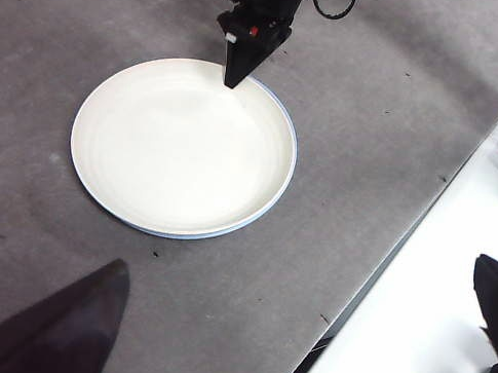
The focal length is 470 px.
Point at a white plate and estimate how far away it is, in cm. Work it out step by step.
Position in the image: (178, 147)
Edge pixels: (70, 148), (296, 148)
Size in the image = 296 - 70 = 226 px
True size ≈ 21.7 cm
Depth = focal length · true size / size in the image = 470 · 21.7 / 226 = 45.1 cm
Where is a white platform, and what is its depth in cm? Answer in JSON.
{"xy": [451, 301], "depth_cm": 45.0}
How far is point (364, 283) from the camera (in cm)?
44.2
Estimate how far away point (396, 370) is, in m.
0.402
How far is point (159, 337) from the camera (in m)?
0.375
